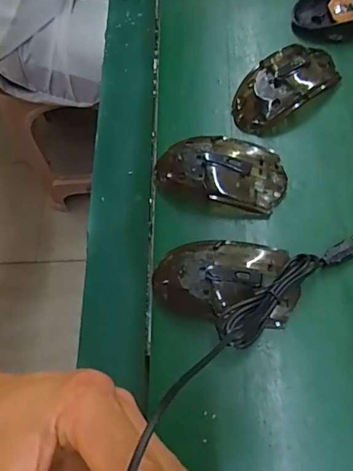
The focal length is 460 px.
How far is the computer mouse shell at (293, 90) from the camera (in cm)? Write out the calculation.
Edges: (235, 125), (330, 55)
Actual size ≈ 10.7 cm
Apparent size = sqrt((330 - 235)^2 + (125 - 55)^2) = 118 px
Distance = focal length * actual size / apparent size = 460 * 10.7 / 118 = 41.7 cm
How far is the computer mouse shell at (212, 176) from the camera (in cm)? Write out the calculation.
Edges: (157, 160), (287, 189)
Actual size ≈ 11.2 cm
Apparent size = sqrt((287 - 157)^2 + (189 - 160)^2) = 133 px
Distance = focal length * actual size / apparent size = 460 * 11.2 / 133 = 38.7 cm
